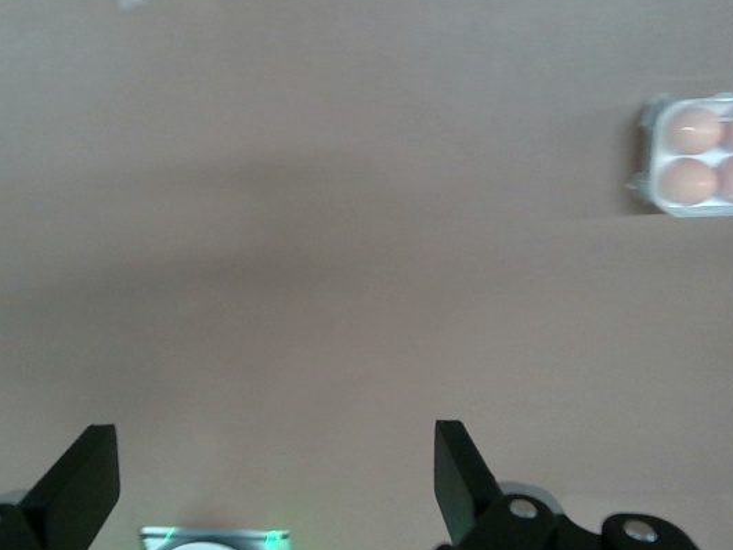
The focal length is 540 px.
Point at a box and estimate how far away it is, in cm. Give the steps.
Pixel: (700, 156)
Endpoints: (688, 98), (688, 217)
Size in pixels = 217 - 98 = 119 px
Real size ≈ 10.8 cm
Depth = focal length * real size / size in pixels = 540 * 10.8 / 119 = 49.0 cm
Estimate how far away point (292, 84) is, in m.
0.515
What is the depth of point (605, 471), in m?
0.603
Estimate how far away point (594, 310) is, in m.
0.551
